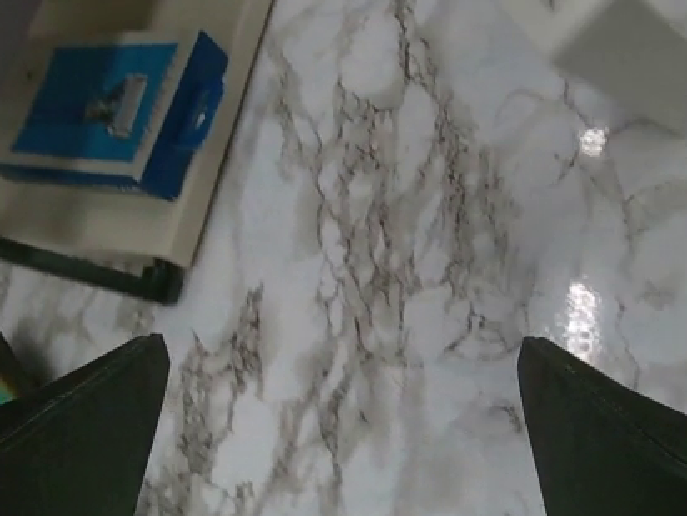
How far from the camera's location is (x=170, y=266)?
0.441 metres

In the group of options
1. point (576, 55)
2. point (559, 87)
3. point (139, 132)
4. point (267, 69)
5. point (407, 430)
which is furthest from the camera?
point (267, 69)

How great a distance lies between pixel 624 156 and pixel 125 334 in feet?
1.125

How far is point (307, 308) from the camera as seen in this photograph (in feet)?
1.329

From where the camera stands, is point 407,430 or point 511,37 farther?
point 511,37

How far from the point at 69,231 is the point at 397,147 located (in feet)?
0.807

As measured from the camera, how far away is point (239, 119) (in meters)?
0.485

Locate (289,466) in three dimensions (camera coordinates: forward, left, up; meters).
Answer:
(0.375, 0.031, -0.120)

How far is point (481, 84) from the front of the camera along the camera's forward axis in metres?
0.405

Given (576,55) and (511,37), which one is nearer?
(576,55)

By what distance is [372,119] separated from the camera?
433mm

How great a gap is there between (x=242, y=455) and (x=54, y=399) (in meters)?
0.301

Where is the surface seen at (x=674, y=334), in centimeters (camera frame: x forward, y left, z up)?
(31.0, -16.1, -3.7)

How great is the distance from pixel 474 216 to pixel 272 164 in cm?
15.3

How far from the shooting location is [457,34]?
426 millimetres

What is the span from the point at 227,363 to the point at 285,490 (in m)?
0.090

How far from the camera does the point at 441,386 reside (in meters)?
0.352

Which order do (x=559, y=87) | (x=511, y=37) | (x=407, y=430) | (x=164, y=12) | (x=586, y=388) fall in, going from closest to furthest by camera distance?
(x=586, y=388) < (x=407, y=430) < (x=559, y=87) < (x=511, y=37) < (x=164, y=12)

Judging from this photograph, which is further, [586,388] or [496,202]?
[496,202]

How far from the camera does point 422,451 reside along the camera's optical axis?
34.4 cm

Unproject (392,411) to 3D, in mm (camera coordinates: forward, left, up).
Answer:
(359, -27, -85)

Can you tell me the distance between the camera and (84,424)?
0.358 feet

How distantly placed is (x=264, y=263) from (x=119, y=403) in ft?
1.013
